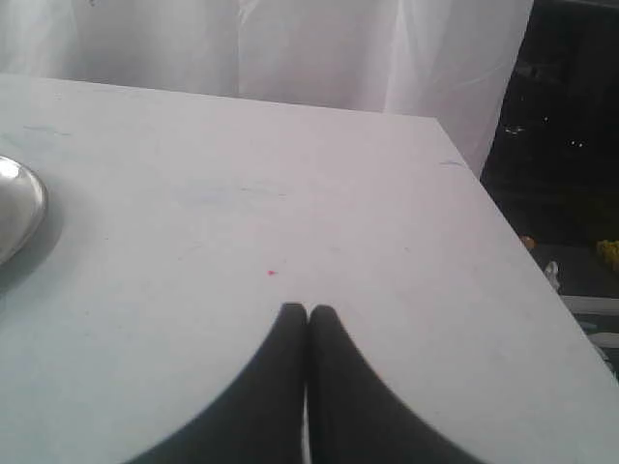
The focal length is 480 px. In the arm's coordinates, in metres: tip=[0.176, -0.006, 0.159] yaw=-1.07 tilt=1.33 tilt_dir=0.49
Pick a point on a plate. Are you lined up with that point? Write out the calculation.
Plate: pixel (22, 190)
Where the gripper would land if lowered vertically: below the image
Gap right in the image: about -0.249 m
Gap up in the image: about 0.293 m
Image right, in the arm's axes = (cos(yaw), sin(yaw)) = (cos(-1.07), sin(-1.07)) = (0.480, -0.877)
Image up, in the arm's axes = (-sin(yaw), cos(yaw)) = (0.877, 0.480)
Move = gap right * image right + gap up * image up = -0.249 * (0.480, -0.877) + 0.293 * (0.877, 0.480) = (0.137, 0.359) m
New position = tip + move = (0.176, -0.006) + (0.137, 0.359) = (0.313, 0.353) m
Length of the move = sqrt(0.137^2 + 0.359^2) = 0.384 m
Lined up (within 0.02 m)? 0.384 >= 0.02, so no
